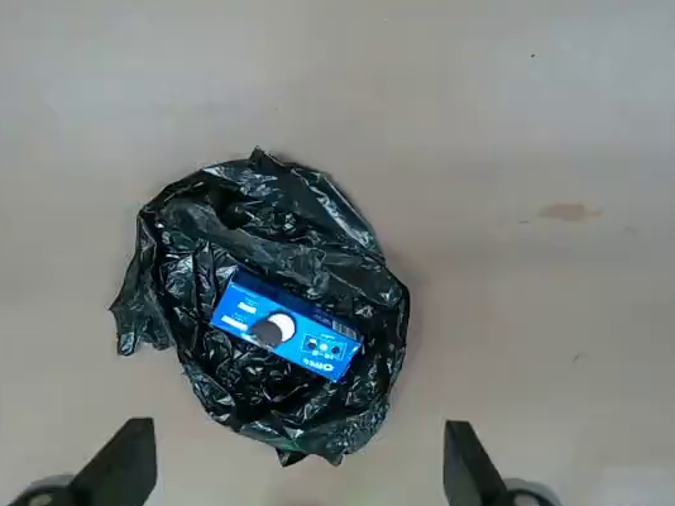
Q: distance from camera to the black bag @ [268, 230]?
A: Depth: 0.52 metres.
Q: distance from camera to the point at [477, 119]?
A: Depth: 0.58 metres.
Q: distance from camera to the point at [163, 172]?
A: Depth: 0.59 metres.
